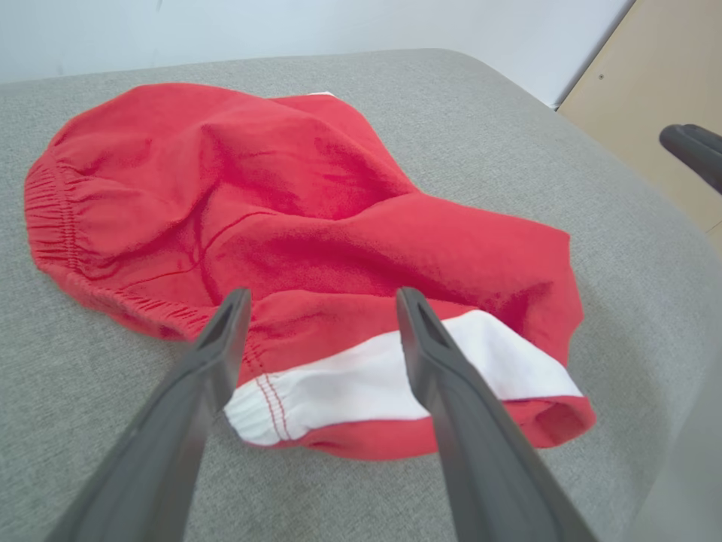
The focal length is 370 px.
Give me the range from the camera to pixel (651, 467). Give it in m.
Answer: 0.222 m
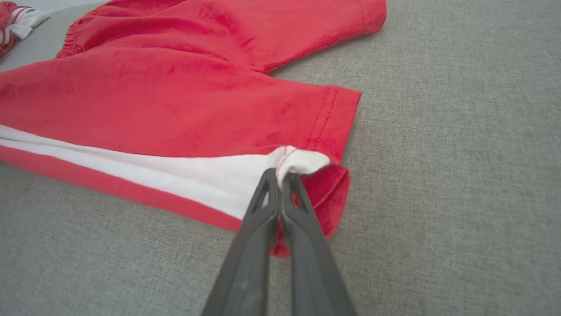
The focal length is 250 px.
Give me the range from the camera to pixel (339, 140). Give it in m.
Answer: 0.128 m
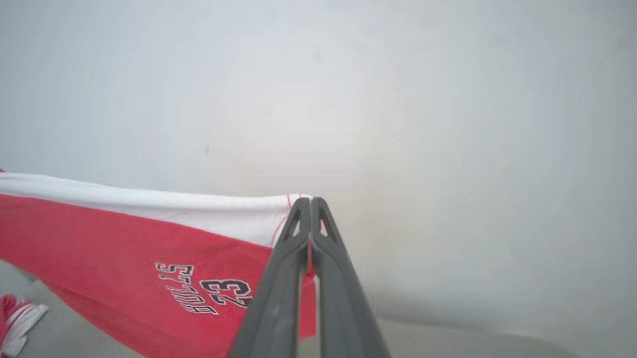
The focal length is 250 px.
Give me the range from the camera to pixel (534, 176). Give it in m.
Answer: 0.296 m
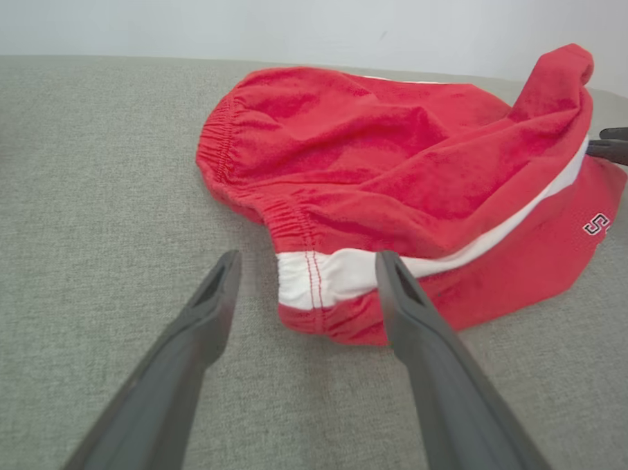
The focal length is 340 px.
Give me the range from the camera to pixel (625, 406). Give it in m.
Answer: 0.165 m
